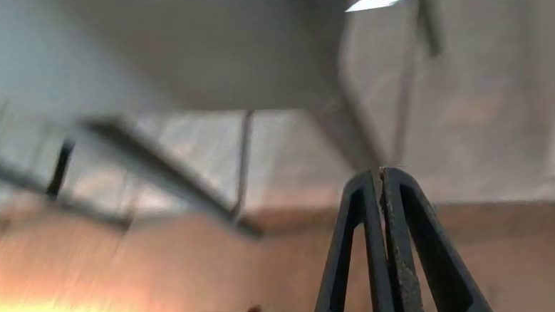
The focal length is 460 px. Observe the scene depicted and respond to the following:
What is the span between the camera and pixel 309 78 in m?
0.361

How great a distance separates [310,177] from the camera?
100.6 centimetres

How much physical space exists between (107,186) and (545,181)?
1032 millimetres

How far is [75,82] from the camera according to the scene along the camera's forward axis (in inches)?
16.57

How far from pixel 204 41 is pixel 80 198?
1.060 metres

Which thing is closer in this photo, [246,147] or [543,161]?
[543,161]

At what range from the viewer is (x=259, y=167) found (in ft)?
3.518

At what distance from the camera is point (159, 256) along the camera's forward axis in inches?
43.14

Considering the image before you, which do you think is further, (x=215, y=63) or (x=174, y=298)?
(x=174, y=298)

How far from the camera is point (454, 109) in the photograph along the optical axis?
924mm

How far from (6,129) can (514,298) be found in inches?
57.67

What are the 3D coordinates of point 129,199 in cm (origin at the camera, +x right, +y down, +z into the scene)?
(-36.2, 11.2, 119.9)

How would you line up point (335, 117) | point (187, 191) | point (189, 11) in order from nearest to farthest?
1. point (189, 11)
2. point (335, 117)
3. point (187, 191)

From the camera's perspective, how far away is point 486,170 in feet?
2.777

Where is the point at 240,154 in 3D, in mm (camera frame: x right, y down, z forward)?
(-82, -2, 1110)

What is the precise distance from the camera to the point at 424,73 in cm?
98.6

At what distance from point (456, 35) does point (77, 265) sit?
105.3cm

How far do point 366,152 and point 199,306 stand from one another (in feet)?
2.175

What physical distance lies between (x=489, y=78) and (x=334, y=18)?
664 mm

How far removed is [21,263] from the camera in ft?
4.151

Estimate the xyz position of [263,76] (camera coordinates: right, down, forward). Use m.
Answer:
(-0.009, -0.060, 0.362)

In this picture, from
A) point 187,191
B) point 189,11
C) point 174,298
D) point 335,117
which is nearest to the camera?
point 189,11

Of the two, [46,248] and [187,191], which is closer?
[187,191]
